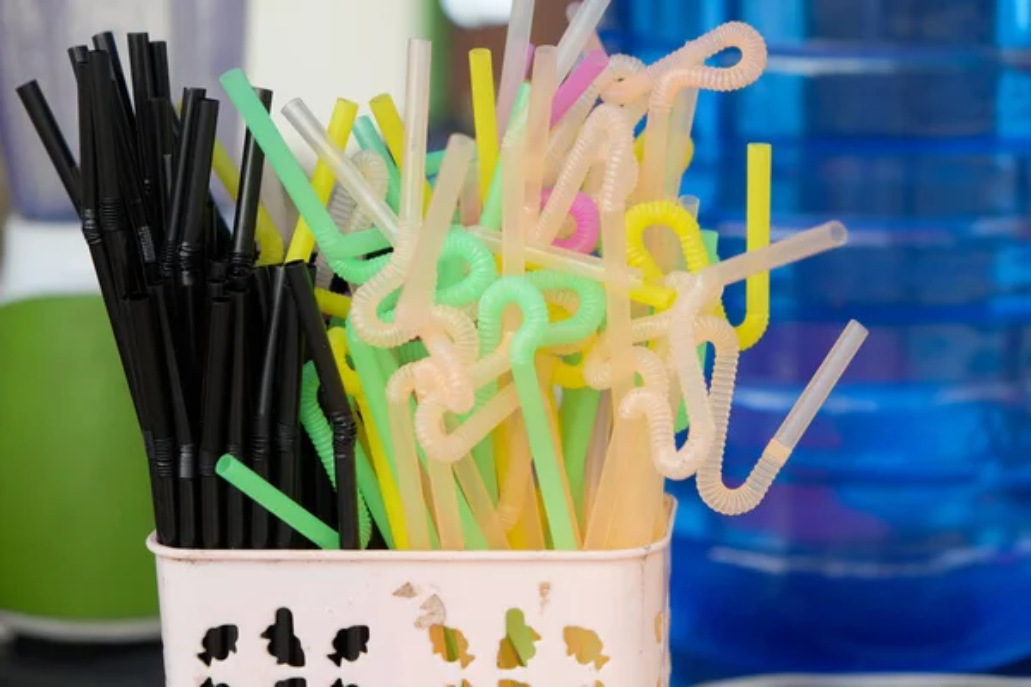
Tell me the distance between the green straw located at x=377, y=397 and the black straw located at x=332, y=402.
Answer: 14 mm.
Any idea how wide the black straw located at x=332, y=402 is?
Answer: 5 mm.
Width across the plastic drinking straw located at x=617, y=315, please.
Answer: 5 mm.
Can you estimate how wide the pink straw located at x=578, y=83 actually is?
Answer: 6 mm.
